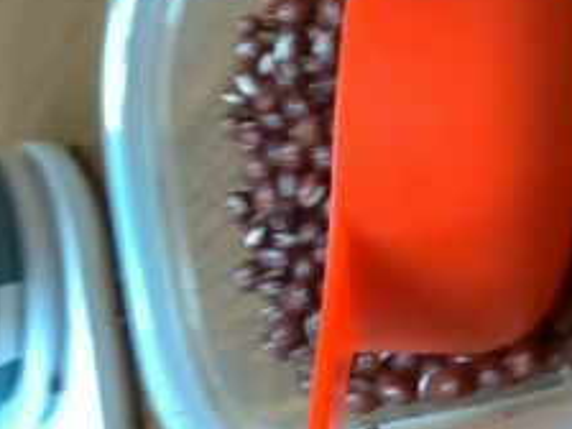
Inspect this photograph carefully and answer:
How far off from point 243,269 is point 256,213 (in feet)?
0.040

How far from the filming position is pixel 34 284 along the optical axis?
1.172 feet

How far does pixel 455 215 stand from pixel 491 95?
0.015 metres

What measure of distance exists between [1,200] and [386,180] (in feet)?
0.969

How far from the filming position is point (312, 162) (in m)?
0.164

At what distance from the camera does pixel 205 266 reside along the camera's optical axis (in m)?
0.176

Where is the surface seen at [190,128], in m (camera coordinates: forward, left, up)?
(0.183, 0.020, 0.019)

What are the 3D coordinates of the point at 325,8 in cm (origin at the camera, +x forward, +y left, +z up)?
(16.3, -0.8, 4.0)

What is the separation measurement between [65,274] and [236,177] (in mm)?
199

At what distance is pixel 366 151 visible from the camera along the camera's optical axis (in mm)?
98

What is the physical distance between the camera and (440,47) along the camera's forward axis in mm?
99

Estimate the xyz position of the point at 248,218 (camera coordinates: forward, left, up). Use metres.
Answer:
(0.179, 0.008, -0.001)

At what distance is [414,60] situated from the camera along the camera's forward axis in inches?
3.88

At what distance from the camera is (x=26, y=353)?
14.26 inches

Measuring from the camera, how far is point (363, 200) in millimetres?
99

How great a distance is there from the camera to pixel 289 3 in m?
0.169
